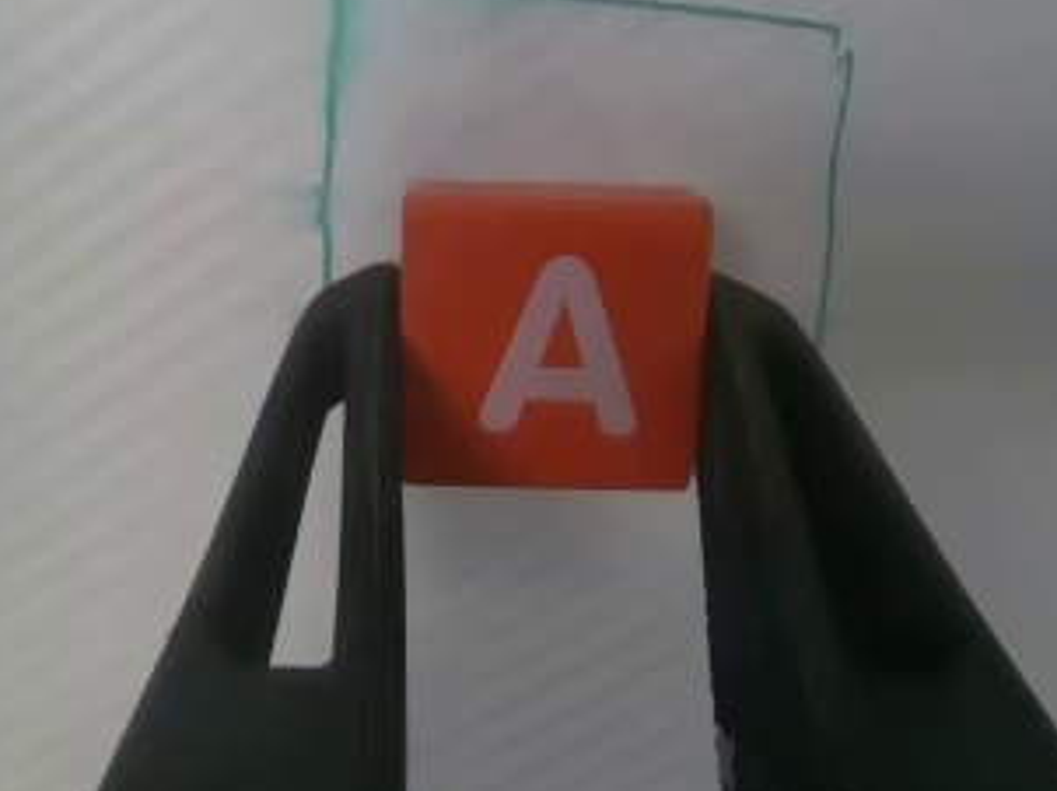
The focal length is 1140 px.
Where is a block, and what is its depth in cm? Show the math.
Pixel: (551, 267)
Opposite edges: (551, 484), (559, 187)
Span in the image = √((559 - 551)² + (484 - 187)²) = 297 px
Actual span ≈ 2.9 cm
Depth = focal length × actual span / span in the image = 1140 × 2.9 / 297 = 11.1 cm
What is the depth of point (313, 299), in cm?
12.0
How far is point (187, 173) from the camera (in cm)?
12.9
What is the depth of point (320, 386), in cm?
11.2
